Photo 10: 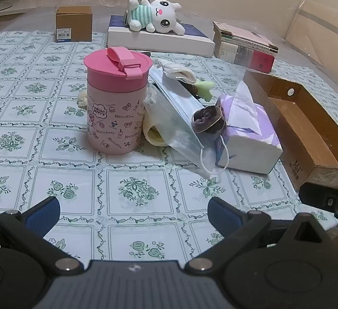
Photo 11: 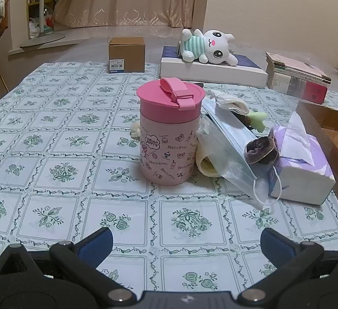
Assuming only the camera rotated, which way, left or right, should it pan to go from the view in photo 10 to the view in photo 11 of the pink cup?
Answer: left
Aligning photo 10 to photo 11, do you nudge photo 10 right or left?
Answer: right
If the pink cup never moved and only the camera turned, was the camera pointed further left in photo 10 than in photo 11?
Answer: no
